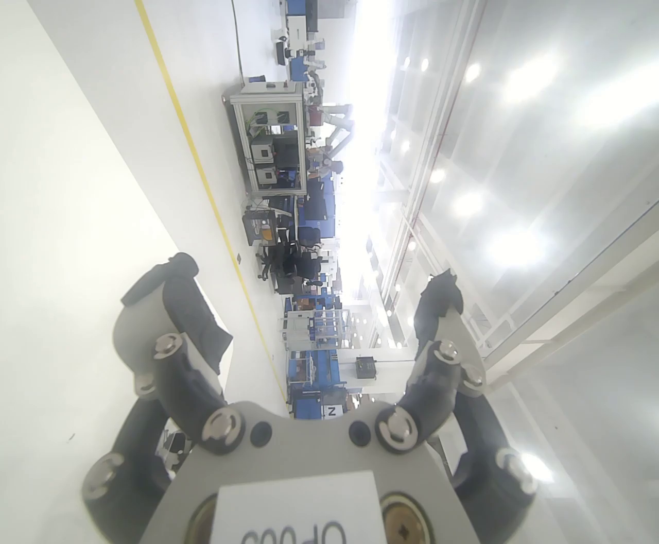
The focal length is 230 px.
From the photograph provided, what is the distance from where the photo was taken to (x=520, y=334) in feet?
15.186

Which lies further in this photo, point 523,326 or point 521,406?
point 521,406

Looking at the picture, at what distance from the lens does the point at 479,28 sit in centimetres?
432.2

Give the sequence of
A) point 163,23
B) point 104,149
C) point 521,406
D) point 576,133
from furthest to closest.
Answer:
point 521,406 → point 576,133 → point 163,23 → point 104,149

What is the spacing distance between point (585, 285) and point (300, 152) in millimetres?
4981

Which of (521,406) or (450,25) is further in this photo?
(521,406)

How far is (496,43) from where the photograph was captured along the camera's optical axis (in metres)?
4.089

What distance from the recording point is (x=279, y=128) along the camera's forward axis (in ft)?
11.060

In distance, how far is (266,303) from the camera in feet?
14.865

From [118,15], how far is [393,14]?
208.76 inches

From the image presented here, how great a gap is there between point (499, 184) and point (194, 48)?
517.0cm

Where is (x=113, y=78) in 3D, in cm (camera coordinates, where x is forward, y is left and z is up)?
(120.3, 106.8, 100.3)

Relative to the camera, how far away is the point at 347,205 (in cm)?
591.2

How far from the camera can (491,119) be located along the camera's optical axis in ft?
14.204

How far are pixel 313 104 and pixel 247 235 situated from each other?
209.1cm

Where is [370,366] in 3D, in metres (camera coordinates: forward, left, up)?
(7.289, -1.716, -3.037)

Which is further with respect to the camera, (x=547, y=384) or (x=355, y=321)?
(x=355, y=321)

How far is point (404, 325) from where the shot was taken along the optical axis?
305.10 inches

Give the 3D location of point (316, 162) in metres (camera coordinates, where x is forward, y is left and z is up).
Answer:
(3.640, 0.001, 1.710)

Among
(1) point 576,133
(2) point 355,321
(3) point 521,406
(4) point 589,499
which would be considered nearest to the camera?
(1) point 576,133

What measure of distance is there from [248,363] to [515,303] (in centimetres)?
539.6

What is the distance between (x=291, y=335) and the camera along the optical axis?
6350mm

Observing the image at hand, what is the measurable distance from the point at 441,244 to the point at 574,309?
276.0 cm
